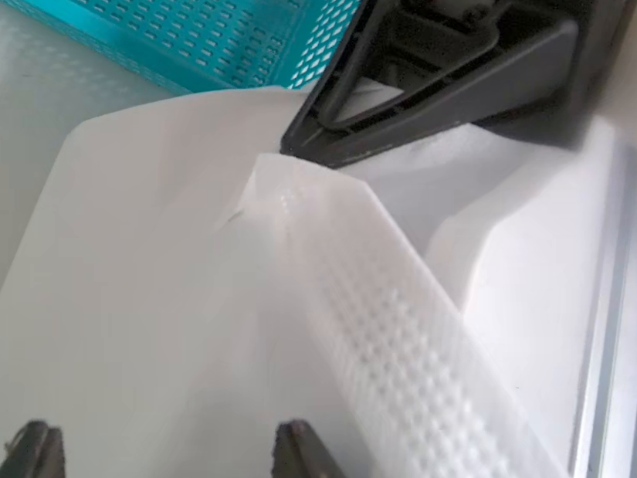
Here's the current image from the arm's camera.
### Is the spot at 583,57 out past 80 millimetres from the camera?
yes

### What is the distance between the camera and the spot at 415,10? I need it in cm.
I'd estimate 18.5 centimetres.

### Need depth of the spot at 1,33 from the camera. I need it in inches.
About 13.1 inches from the camera.

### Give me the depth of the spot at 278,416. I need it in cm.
It's 13.8 centimetres away.

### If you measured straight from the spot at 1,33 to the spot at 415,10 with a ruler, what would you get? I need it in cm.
Best guess: 31.5 centimetres.

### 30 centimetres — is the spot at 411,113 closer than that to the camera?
yes

